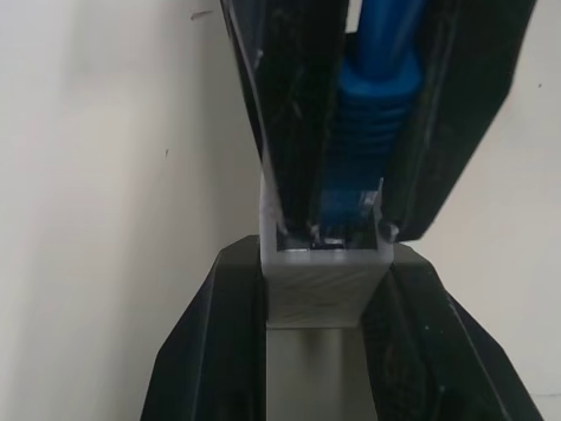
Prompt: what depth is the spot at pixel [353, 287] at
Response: 0.078m

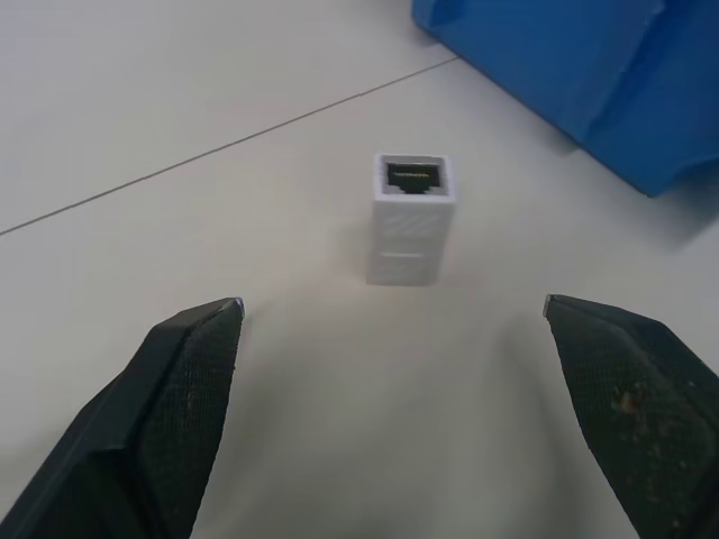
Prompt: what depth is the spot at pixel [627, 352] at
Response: 0.070m

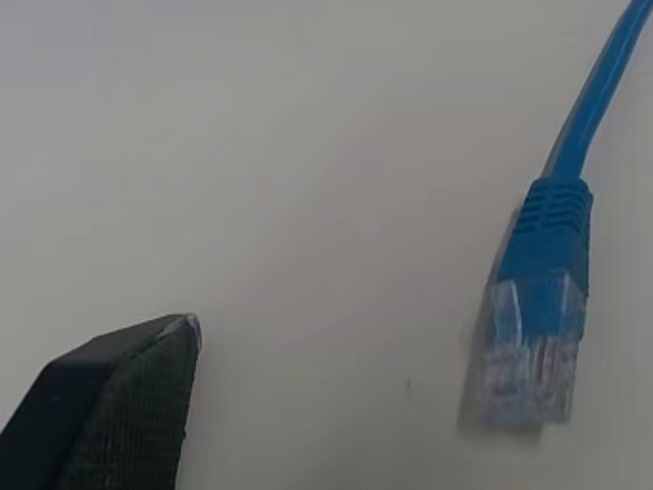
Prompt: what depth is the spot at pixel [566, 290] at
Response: 0.094m

